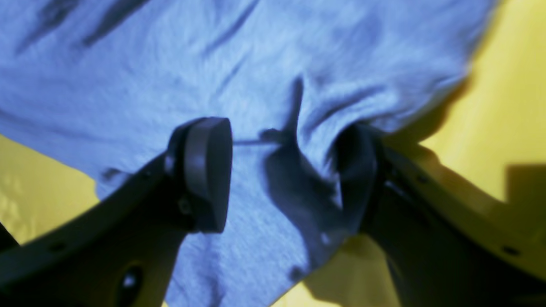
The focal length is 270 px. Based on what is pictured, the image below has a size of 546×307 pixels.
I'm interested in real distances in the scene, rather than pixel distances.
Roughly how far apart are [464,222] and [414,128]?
68mm

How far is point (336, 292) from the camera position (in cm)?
15.4

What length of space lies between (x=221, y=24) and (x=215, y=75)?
0.03 m

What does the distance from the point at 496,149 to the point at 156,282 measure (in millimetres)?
142

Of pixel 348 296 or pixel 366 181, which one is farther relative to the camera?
pixel 348 296

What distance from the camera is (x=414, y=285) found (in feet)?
0.24

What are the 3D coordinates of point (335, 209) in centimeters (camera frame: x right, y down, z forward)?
(3.1, 2.7, 13.3)

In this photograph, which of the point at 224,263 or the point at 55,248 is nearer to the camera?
the point at 55,248

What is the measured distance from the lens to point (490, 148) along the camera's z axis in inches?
4.64

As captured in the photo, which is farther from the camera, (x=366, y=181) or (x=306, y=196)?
(x=306, y=196)

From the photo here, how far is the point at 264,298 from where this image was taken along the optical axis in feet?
0.56

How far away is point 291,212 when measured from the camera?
0.468 feet

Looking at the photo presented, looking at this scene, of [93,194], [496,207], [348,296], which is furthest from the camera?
[93,194]

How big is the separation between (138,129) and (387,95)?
0.533ft

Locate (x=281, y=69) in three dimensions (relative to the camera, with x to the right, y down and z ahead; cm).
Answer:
(0.5, -4.4, 14.3)

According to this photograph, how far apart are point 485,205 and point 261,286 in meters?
0.12

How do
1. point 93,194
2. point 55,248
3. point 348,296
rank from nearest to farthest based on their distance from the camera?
point 55,248 → point 348,296 → point 93,194

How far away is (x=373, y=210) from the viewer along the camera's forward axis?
90 millimetres

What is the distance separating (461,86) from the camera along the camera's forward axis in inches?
4.59

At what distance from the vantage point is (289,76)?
14.0 centimetres

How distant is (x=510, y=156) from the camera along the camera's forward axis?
0.12 metres

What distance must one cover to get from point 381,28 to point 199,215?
0.356ft

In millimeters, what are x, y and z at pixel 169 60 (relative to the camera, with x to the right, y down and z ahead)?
(-67, -60, 178)
